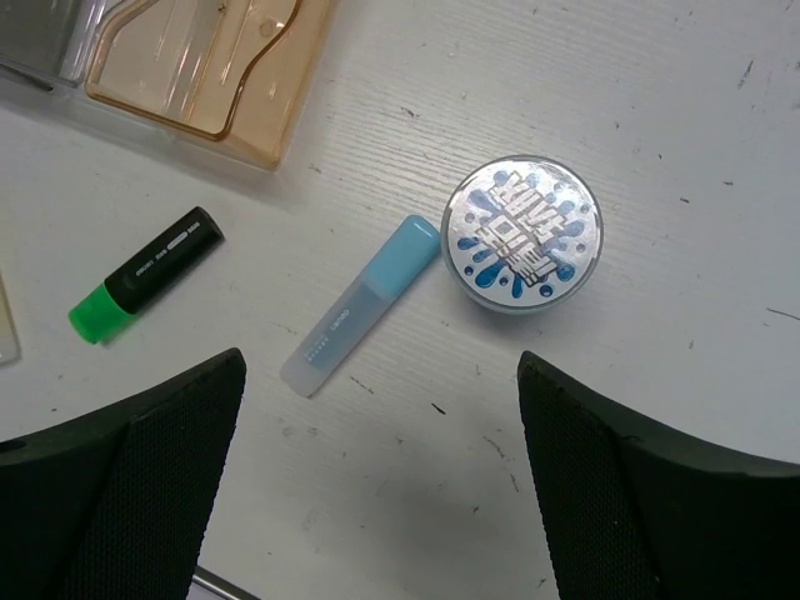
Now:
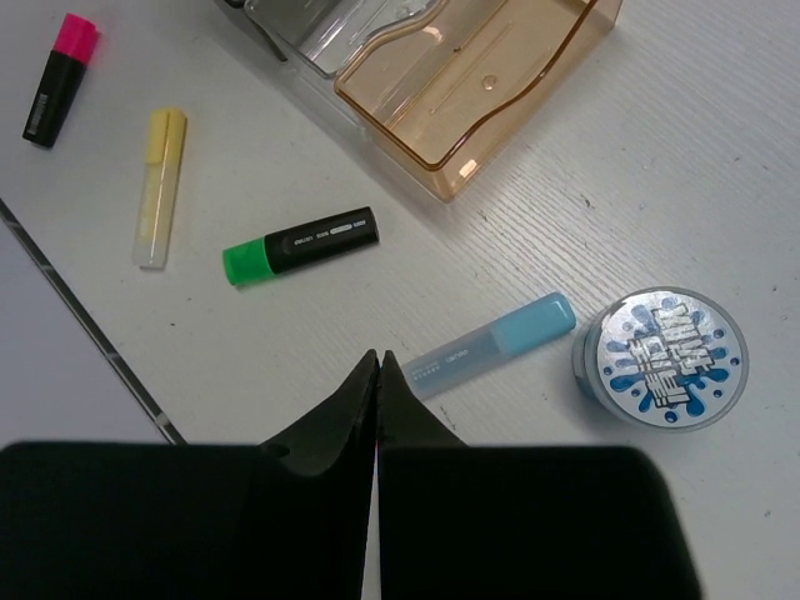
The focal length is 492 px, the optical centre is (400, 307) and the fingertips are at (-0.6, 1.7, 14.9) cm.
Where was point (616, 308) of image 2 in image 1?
[453, 203]
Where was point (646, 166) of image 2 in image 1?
[452, 53]
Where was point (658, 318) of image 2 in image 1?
[496, 196]
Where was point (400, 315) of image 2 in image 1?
[275, 302]
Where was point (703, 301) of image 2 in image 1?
[533, 161]
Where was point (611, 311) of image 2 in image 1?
[450, 209]
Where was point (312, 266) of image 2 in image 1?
[168, 290]
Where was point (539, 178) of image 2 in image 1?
[354, 107]
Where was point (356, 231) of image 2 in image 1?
[194, 236]
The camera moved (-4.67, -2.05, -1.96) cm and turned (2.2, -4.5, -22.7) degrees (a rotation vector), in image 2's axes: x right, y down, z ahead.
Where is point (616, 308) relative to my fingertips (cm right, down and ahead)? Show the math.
Same point in image 1: (453, 203)
Lens distortion: small
With the camera's turn undone = (453, 203) rotated by (-2.2, 4.5, 22.7) degrees = (524, 257)
Parallax in x = 524 - 616 = -92 px
Pixels from centre = 524 - 400 = 124 px
Depth = (focal length * move right - pixels from centre * move ahead) / parallax = (492 * (-4.67) - 124 * (-1.96)) / (-92) = (-2297.64 - (-243.04)) / (-92) = -2054.6 / (-92) = 22.3 cm
Right of the camera = (x - centre x) * depth / focal length = (616 - 400) * 22.3 / 492 = 9.8 cm
Down from the camera = (y - centre y) * depth / focal length = (308 - 307) * 22.3 / 492 = 0.0 cm
Offset = (right, down, depth) - fingertips = (9.8, 0.0, 22.3) - (-0.6, 1.7, 14.9) = (10.4, -1.7, 7.4) cm
Would closing now pinch that exact spot? no
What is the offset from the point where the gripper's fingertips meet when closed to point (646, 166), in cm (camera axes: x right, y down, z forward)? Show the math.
Same point in image 1: (452, 53)
Lens distortion: small
With the camera's turn undone = (452, 53) rotated by (-2.2, 4.5, 22.7) degrees = (580, 118)
Parallax in x = 580 - 646 = -66 px
Pixels from centre = 580 - 400 = 180 px
Depth = (focal length * move right - pixels from centre * move ahead) / parallax = (492 * (-4.67) - 180 * (-1.96)) / (-66) = (-2297.64 - (-352.8)) / (-66) = -1944.84 / (-66) = 29.5 cm
Right of the camera ≈ 15.0 cm
Down from the camera ≈ -8.5 cm
Offset = (right, down, depth) - fingertips = (15.0, -8.5, 29.5) - (-0.6, 1.7, 14.9) = (15.6, -10.2, 14.6) cm
Would closing now pinch that exact spot? no
